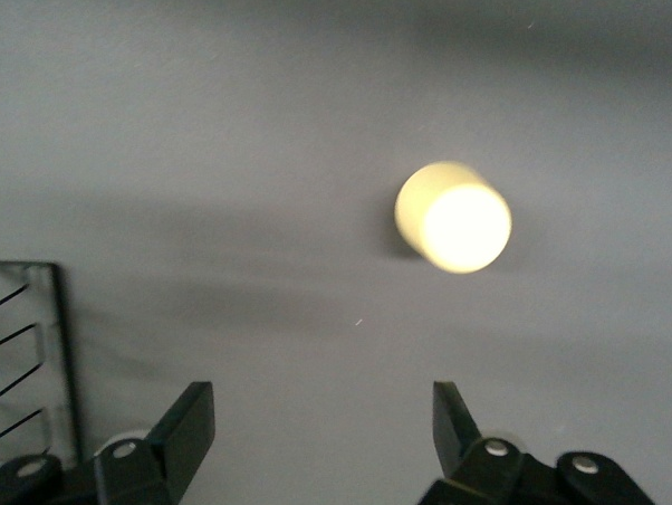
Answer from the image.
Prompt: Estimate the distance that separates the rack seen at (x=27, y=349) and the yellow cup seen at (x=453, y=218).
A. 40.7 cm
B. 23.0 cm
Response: A

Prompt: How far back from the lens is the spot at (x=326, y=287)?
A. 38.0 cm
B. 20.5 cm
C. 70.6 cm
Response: A

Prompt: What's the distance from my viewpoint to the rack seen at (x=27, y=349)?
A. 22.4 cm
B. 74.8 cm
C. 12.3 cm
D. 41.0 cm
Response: D

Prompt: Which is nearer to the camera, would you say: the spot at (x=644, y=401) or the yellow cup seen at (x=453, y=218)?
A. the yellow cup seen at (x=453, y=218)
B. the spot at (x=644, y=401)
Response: A

